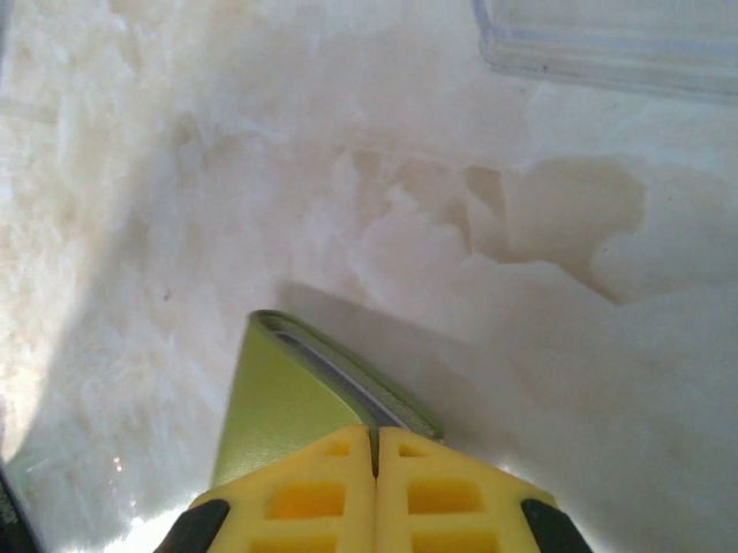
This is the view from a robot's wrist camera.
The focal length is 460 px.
Between pixel (586, 305) and pixel (57, 256), the one closer to the camera is pixel (586, 305).
Pixel (574, 95) lies at roughly 9.7 cm from the camera.
The range from the camera to pixel (27, 120) is 28.6 cm.
Pixel (250, 189) lies at roughly 15.9 cm from the camera.
The camera depth at pixel (347, 167) is 13.4 cm.
Pixel (430, 128) sits 11.7 cm from the camera.
